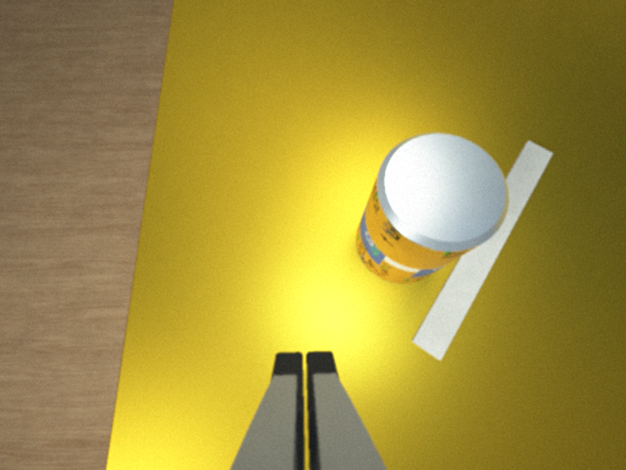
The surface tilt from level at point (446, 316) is 0 degrees.
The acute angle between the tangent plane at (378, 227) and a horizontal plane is 90 degrees.
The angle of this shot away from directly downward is 18 degrees.
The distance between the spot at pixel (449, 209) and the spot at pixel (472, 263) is 120 mm.
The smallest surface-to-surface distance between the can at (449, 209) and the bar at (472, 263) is 13 mm.
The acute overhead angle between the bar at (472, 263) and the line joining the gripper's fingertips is 53 degrees.
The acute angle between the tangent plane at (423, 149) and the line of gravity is 90 degrees.
